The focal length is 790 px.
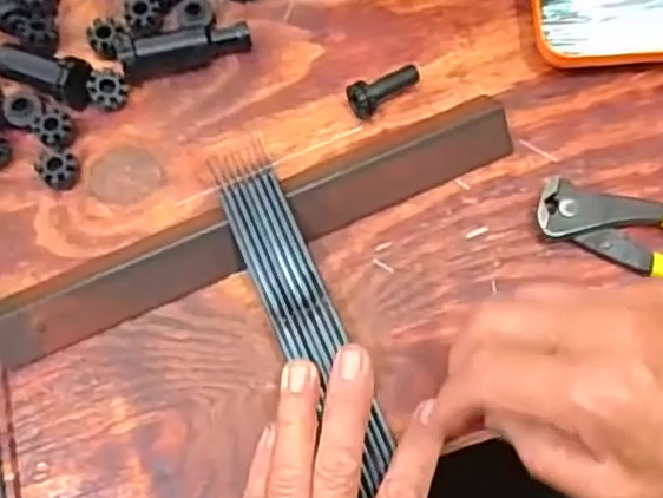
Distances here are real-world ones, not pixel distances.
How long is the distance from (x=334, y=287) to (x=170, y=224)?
0.284 ft

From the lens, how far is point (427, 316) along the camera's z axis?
377 millimetres

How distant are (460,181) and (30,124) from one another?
0.22m

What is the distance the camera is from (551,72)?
0.41m

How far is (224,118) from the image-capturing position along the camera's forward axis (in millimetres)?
419

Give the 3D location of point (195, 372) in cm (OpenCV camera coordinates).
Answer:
(-6.4, 6.0, 38.0)

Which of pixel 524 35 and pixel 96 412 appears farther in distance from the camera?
pixel 524 35

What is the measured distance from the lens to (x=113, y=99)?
41.7 centimetres

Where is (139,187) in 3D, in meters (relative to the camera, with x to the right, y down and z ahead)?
(-0.095, -0.030, 0.412)

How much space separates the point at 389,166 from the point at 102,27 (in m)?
0.17

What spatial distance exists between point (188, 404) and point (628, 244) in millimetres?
225

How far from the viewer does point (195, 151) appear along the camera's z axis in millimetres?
412

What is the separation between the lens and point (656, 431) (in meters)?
0.25

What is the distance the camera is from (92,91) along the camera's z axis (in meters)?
0.41

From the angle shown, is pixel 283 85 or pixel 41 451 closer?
pixel 41 451

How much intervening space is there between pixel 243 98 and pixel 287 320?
0.13 metres

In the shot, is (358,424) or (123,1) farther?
(123,1)

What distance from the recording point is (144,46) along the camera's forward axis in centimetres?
41.1

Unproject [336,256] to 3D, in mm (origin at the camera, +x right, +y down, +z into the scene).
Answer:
(4, 5, 390)

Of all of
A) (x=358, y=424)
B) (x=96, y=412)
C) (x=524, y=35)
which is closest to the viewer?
(x=358, y=424)

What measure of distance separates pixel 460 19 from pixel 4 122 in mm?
239

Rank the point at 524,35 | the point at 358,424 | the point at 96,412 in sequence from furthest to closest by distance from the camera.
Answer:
the point at 524,35 → the point at 96,412 → the point at 358,424

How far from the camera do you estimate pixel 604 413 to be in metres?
0.25
